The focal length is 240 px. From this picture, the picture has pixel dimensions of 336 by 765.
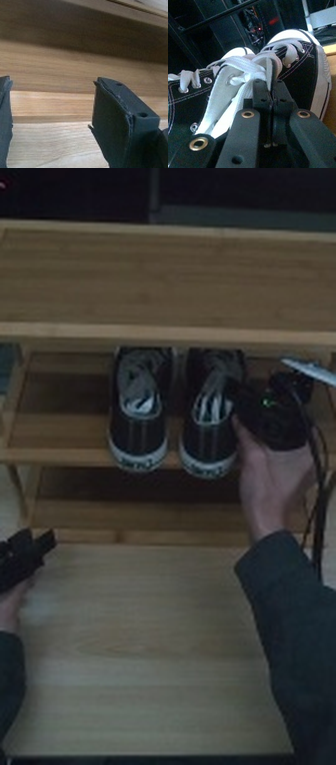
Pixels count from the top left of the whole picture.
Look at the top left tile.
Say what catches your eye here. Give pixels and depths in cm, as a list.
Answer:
- bottom shelf (73, 67): 22.2 cm

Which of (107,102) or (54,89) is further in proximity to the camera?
(54,89)

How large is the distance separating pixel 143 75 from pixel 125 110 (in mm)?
210

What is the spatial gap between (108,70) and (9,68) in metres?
0.113

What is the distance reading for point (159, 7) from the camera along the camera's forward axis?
530 millimetres

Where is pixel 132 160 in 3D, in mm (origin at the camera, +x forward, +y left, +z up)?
(83, -16, -26)

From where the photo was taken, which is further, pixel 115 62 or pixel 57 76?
pixel 115 62

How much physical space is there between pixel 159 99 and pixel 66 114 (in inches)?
4.71

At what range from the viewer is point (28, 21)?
0.759 feet

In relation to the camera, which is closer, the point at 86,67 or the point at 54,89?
the point at 54,89

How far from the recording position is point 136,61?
29.8cm

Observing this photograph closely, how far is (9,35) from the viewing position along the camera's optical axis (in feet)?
0.658

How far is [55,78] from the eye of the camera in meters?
0.198

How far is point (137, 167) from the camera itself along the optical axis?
3.32 inches

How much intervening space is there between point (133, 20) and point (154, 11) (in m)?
0.089

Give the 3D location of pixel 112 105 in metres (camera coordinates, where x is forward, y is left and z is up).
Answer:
(0.092, -0.010, -0.008)

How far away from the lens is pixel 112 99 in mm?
92

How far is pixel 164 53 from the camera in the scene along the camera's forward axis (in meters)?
0.359
